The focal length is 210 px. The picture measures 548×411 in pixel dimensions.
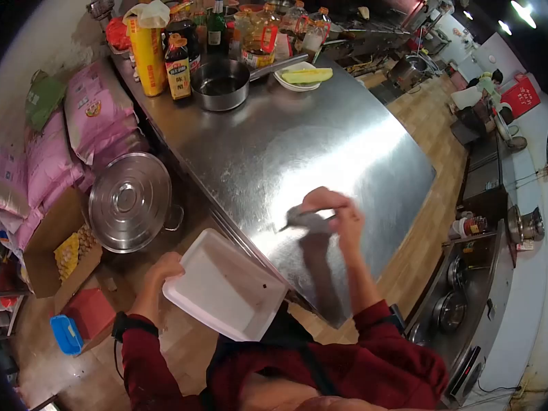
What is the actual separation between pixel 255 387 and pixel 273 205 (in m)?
0.401

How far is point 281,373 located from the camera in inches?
7.95

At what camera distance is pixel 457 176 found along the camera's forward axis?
198.6cm

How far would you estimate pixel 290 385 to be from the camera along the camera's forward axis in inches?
7.00

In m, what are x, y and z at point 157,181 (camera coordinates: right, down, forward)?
(-0.490, -0.106, 0.787)

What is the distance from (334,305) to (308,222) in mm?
221

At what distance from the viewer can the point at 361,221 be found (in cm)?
41.2

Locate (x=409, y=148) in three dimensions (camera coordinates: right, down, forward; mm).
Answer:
(554, -242, 711)

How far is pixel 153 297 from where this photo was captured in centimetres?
38.3

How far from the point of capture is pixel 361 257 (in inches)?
15.39

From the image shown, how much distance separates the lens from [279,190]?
0.532 meters

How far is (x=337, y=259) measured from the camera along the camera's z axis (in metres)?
0.506

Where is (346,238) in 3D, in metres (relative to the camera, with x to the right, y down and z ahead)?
(0.146, 0.066, 0.403)

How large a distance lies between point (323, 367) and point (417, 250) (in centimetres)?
180.7

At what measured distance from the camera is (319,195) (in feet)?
1.491
